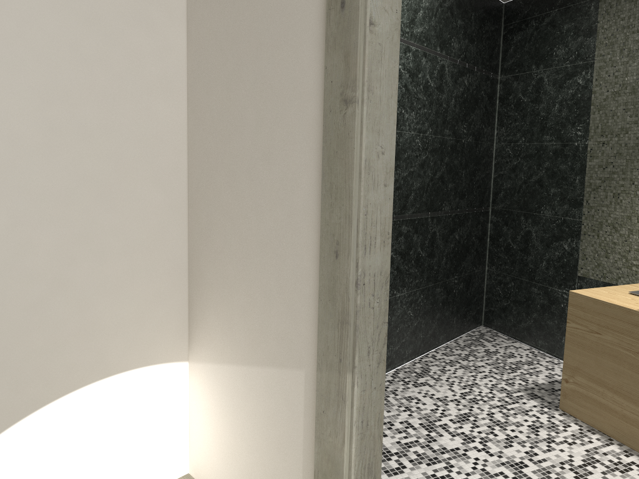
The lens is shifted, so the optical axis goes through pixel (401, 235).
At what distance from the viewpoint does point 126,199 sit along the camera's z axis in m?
2.07

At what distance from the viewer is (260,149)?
1.88 metres

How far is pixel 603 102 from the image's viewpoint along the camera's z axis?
12.2 feet

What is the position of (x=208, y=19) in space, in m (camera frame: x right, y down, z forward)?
(-0.73, -0.82, 2.08)

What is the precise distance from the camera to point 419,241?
152 inches

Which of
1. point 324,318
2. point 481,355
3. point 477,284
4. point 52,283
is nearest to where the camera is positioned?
point 324,318

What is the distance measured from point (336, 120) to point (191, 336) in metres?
1.31

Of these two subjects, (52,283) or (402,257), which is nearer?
(52,283)

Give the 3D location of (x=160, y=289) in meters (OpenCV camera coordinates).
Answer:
(-0.99, 0.22, 2.23)

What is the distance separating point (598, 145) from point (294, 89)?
8.75 feet

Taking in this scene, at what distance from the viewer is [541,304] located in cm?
429

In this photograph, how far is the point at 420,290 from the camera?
397cm

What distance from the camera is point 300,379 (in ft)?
5.90

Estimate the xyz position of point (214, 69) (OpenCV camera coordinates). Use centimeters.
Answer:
(-70, -63, 206)

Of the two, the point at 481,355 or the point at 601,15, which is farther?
the point at 481,355

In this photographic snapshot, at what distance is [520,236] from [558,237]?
0.42 m

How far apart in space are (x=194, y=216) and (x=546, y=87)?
296cm

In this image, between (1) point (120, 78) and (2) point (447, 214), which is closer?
(1) point (120, 78)

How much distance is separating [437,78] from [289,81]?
89.5 inches

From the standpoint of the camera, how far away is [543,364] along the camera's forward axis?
13.2 ft

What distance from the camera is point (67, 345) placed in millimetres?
1948

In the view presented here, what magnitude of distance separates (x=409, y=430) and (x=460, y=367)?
1.03m

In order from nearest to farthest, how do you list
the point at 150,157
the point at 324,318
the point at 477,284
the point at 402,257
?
the point at 324,318 < the point at 150,157 < the point at 402,257 < the point at 477,284
